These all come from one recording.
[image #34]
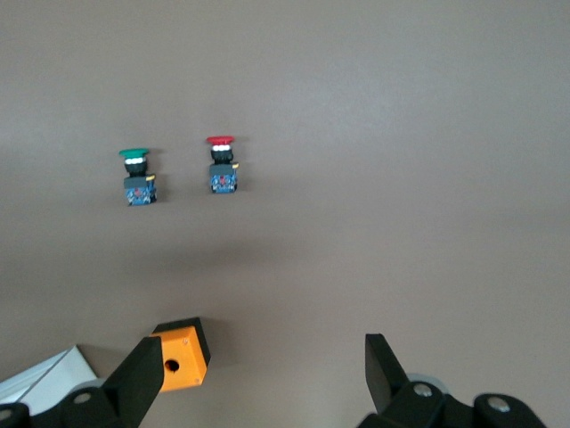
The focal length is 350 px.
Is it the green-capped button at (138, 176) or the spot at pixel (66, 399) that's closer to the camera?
the spot at pixel (66, 399)
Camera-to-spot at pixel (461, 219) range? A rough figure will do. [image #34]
about 520 millimeters
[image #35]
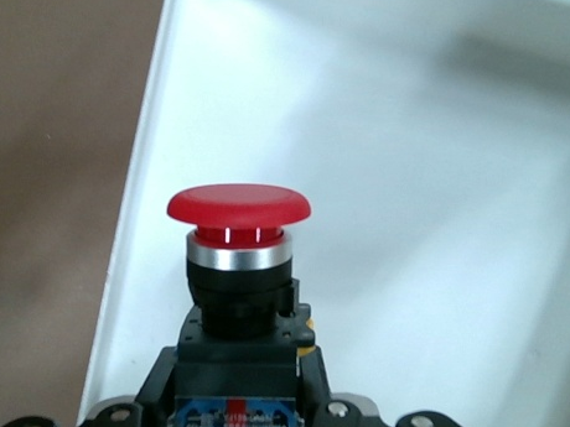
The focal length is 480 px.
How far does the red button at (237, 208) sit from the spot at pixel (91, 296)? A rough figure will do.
about 278 millimeters
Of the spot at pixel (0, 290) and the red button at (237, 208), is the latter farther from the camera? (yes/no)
no
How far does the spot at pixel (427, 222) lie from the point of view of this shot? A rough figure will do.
about 203 millimeters
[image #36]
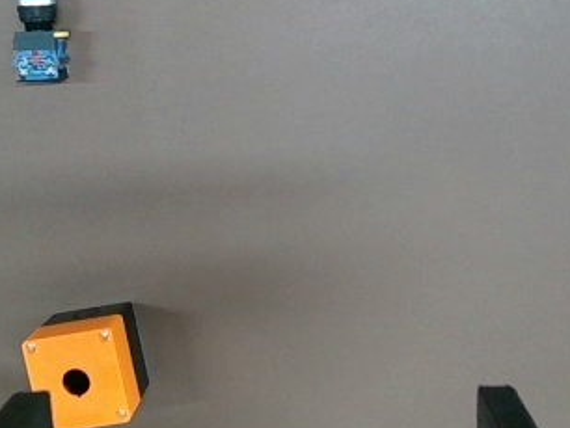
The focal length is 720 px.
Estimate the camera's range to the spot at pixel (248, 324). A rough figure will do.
about 634 millimeters
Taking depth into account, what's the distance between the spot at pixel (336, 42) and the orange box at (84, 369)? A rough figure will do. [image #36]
about 325 millimeters
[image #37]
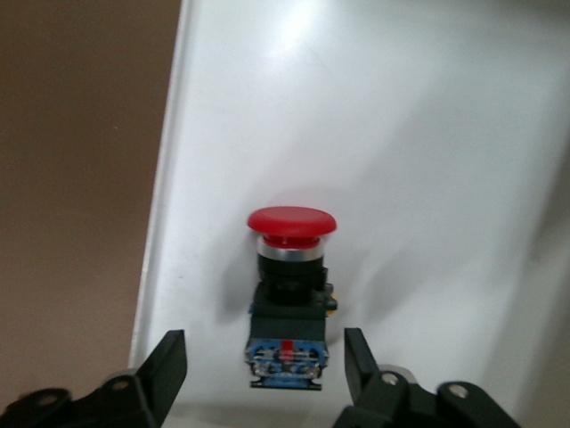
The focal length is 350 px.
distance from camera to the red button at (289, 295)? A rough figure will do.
about 146 millimeters
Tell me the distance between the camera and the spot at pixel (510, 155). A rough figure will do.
about 164 millimeters
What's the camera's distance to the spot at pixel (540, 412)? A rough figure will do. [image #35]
about 219 millimeters
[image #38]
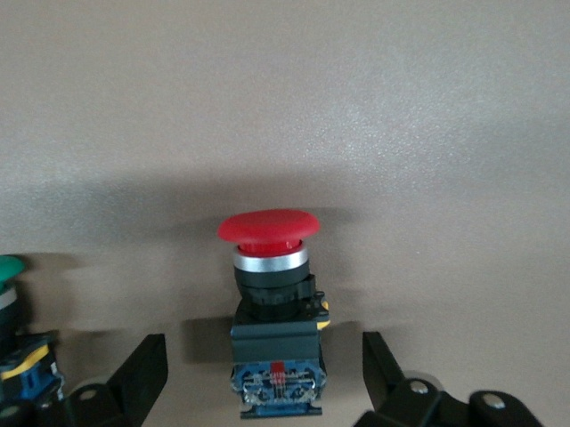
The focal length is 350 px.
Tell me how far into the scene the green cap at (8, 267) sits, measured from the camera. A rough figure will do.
about 147 millimeters
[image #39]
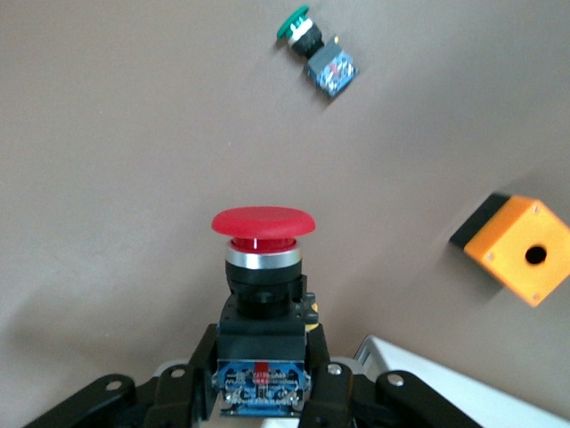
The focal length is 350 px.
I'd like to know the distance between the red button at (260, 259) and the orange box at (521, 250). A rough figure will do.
about 297 millimeters
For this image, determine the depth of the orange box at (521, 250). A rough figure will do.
about 317 millimeters
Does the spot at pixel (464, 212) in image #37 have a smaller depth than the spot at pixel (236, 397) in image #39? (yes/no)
no
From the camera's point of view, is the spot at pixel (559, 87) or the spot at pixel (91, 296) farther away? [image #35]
the spot at pixel (91, 296)
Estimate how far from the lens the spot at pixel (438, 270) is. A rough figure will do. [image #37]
about 176 millimeters
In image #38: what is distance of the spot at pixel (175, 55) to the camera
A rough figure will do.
about 145 millimeters
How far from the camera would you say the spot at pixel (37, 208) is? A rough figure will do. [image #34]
about 516 millimeters
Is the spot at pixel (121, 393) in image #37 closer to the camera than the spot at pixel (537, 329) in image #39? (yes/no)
yes
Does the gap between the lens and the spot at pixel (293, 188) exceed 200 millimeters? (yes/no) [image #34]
yes
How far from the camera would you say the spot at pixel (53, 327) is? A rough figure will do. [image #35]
about 366 millimeters
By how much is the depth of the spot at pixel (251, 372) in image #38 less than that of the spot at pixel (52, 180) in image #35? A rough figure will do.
211 millimeters
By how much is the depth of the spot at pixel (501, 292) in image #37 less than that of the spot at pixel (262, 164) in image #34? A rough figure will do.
326 millimeters
